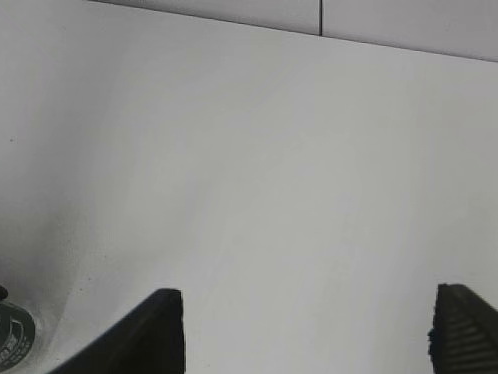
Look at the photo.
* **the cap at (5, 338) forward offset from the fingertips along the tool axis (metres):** 0.21
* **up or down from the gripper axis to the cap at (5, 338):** down
